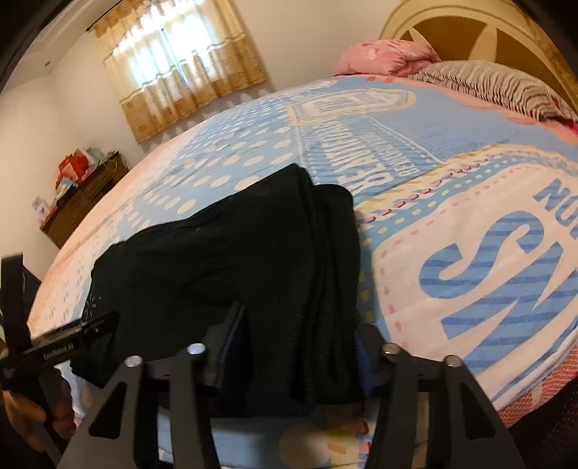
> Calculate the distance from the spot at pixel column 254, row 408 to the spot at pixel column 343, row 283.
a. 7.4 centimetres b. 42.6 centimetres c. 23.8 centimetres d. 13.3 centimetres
a. 7.4 centimetres
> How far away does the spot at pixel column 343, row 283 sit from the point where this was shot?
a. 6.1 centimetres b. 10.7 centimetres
b. 10.7 centimetres
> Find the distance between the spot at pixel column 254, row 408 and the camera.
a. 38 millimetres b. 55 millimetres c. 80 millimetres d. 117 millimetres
c. 80 millimetres
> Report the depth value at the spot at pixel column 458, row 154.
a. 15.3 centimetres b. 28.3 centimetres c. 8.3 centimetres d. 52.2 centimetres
a. 15.3 centimetres
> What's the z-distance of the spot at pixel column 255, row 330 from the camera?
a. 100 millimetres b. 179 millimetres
a. 100 millimetres
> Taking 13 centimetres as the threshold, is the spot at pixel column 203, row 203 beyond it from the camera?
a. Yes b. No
a. Yes
